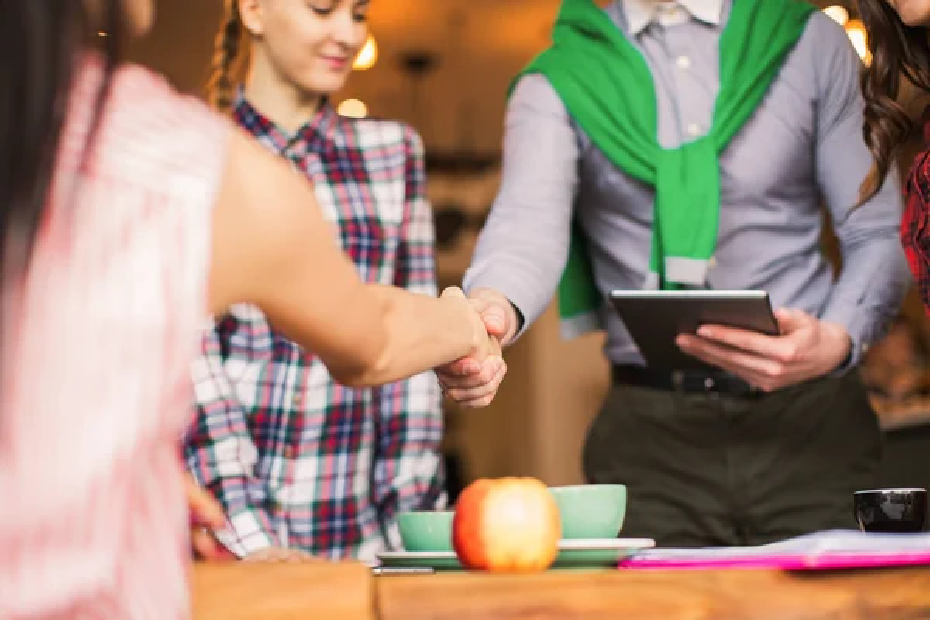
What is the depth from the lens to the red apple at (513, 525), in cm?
98.8
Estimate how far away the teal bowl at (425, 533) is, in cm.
110.2
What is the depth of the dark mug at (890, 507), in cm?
110.8
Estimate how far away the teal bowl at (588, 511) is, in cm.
109.3
